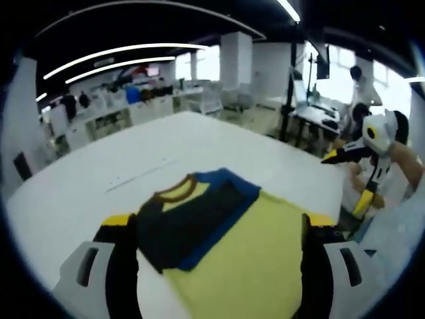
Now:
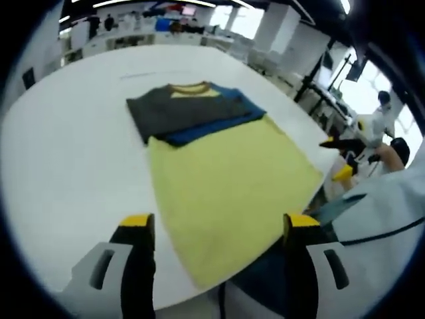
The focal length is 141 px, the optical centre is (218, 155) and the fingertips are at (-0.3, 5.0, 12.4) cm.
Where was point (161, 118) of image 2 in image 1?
[163, 245]
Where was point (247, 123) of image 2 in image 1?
[246, 212]
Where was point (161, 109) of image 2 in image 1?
[159, 234]
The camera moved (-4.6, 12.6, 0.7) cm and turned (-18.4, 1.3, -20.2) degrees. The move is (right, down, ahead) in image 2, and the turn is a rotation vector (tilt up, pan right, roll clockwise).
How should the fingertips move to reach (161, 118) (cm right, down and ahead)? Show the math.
Same point in image 1: (163, 245)
Lens distortion: too large to triangulate
Depth by eye ≈ 25.3 cm
Right of the camera ≈ -11.0 cm
Down from the camera ≈ -7.2 cm
From the fingertips = (right, down, depth) - fingertips = (-11.0, -7.2, 25.3) - (-0.3, 5.0, 12.4) = (-10.7, -12.2, 12.9) cm
Between the fingers? no
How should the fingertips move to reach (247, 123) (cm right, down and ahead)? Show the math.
Same point in image 1: (246, 212)
Lens distortion: too large to triangulate
Depth by eye ≈ 34.3 cm
Right of the camera ≈ 7.4 cm
Down from the camera ≈ -8.1 cm
From the fingertips = (right, down, depth) - fingertips = (7.4, -8.1, 34.3) - (-0.3, 5.0, 12.4) = (7.7, -13.1, 21.9) cm
Between the fingers? no
